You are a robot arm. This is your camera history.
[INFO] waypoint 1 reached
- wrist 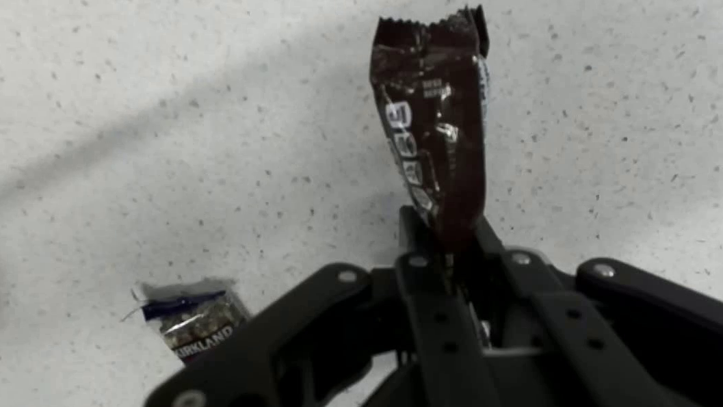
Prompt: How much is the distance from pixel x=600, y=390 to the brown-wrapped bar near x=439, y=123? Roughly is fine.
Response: Approx. 69 mm

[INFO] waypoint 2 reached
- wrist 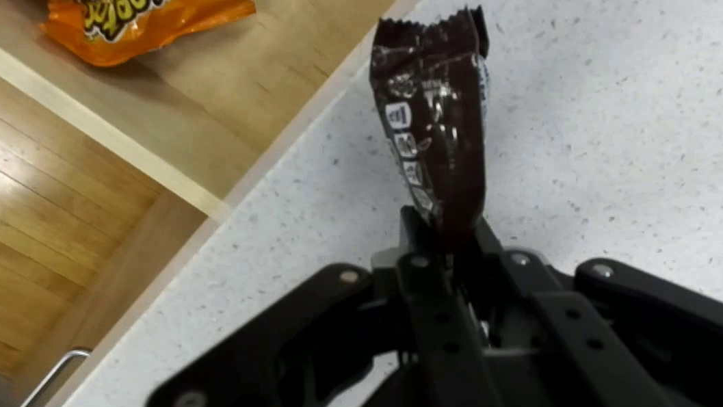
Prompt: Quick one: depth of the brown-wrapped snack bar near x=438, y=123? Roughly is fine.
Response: Approx. 125 mm

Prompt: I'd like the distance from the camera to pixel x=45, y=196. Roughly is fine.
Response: Approx. 1151 mm

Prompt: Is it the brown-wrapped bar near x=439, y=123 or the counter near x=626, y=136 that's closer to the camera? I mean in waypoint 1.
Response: The brown-wrapped bar

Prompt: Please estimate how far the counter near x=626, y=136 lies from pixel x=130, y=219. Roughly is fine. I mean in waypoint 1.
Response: Approx. 202 mm

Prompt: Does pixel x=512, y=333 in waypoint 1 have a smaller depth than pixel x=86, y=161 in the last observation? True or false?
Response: True

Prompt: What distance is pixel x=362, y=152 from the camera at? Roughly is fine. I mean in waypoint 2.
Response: Approx. 199 mm

